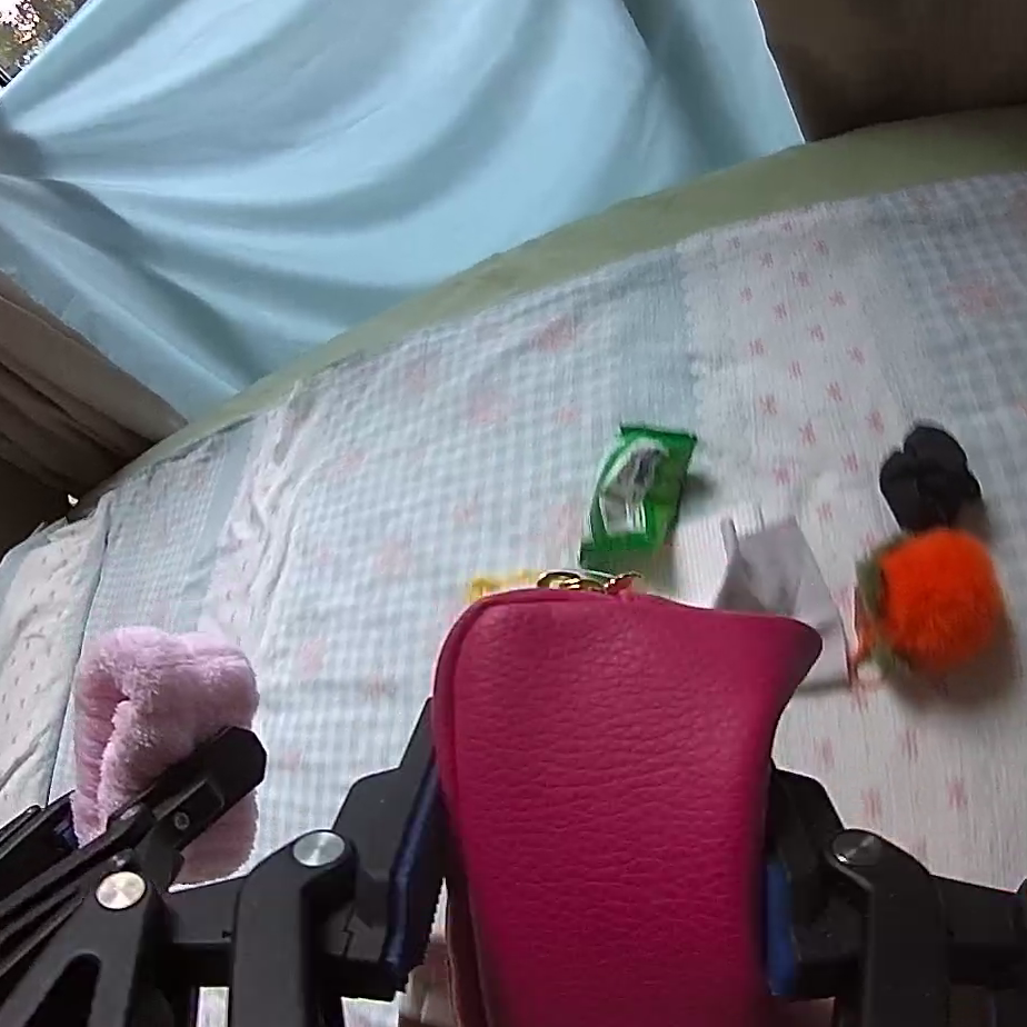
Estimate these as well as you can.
Input: If the robot finishes with the green packet located at x=632, y=511 and moves on to the orange pompom, is its sideways motion in the image to the left or right?
Output: Right.
Input: Were both items moved onto the same ray from the camera without changing their distances, which would be the occluded one, the orange pompom or the green packet located at x=632, y=511?
Output: The green packet.
Input: From the viewpoint of someone facing the lens, which side is the green packet located at x=632, y=511 on when compared to the orange pompom, right or left?
Output: Right.
